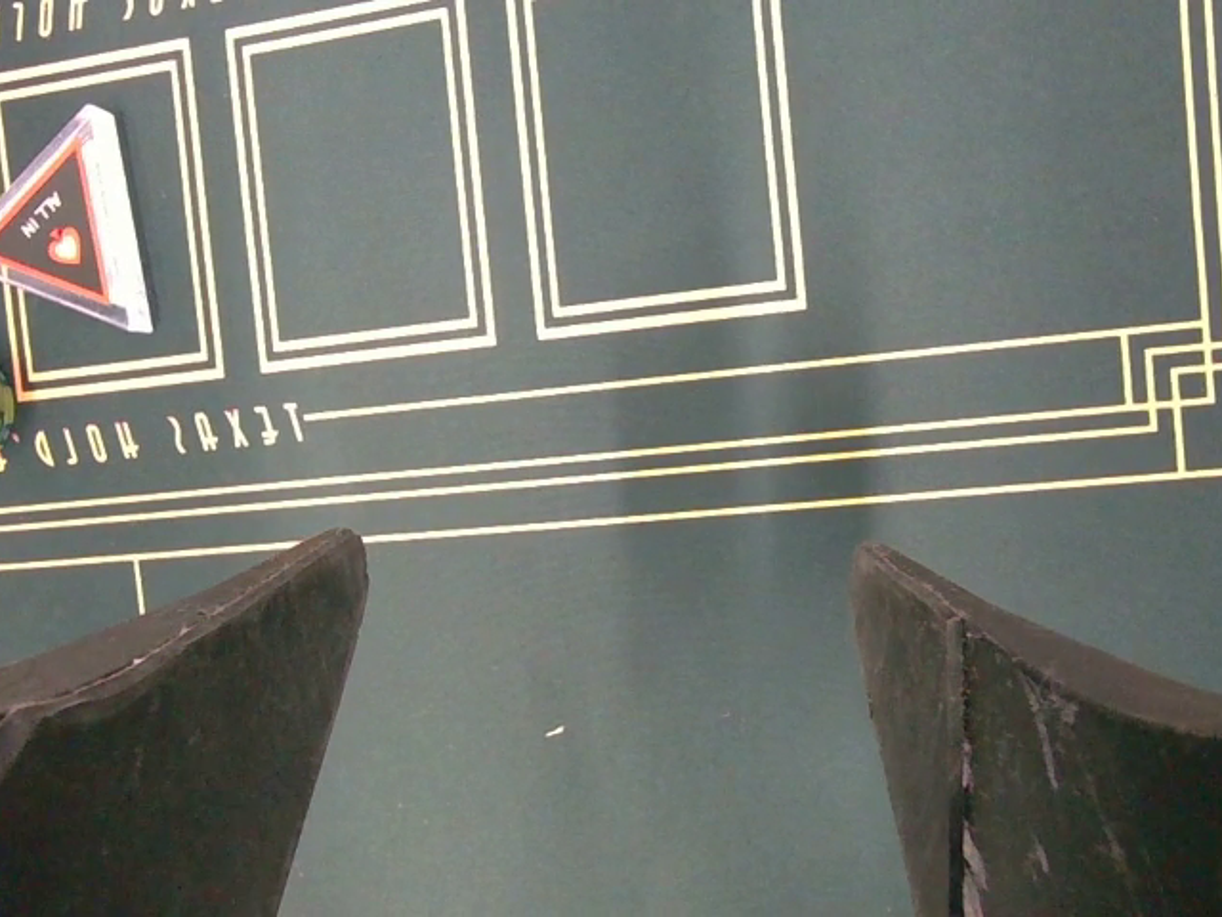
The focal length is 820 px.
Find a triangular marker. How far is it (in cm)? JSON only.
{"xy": [50, 243], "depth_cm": 25.8}
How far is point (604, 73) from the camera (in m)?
0.236
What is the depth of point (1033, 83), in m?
0.218
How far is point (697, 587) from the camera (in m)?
0.240
